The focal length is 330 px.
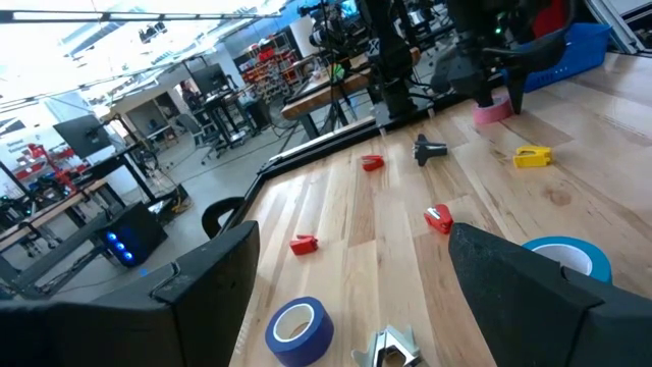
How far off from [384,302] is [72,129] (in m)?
4.33

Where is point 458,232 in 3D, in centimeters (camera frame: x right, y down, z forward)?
(4.1, 1.4, 10.3)

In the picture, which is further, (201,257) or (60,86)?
(60,86)

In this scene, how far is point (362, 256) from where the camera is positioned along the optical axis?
39.2cm

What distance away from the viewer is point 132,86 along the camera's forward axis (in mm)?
4931

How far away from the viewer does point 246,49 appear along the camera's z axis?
4.98m

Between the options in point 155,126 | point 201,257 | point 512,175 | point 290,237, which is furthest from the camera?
point 155,126

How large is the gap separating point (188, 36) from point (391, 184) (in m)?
5.43

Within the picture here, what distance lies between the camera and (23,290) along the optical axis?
112.97 inches

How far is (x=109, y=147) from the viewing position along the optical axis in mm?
3867

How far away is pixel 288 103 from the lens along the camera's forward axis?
77.82 inches

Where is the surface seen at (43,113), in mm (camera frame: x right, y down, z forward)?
(-3395, -881, 3882)

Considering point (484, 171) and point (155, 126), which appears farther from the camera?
point (155, 126)

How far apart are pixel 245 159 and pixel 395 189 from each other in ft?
15.31

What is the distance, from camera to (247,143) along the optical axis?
218.10 inches

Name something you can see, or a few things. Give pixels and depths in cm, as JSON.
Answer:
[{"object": "purple roll", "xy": [297, 328], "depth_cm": 31.0}, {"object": "blue roll", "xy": [567, 256], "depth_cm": 24.7}, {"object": "grey remover", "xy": [389, 350], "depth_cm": 24.9}, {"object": "pink roll", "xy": [491, 109], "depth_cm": 54.3}]

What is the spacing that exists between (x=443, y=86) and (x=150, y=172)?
532.5cm

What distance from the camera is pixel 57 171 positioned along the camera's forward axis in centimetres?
340.4
